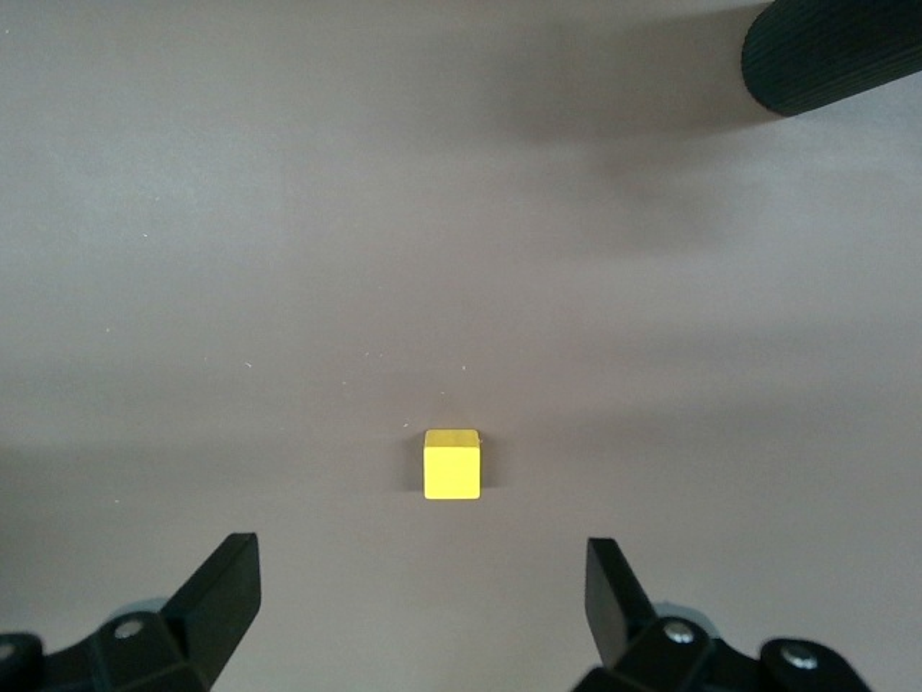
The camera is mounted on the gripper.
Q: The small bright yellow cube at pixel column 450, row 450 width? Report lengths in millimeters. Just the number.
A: 48
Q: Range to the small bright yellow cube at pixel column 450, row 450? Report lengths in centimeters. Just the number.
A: 49.0
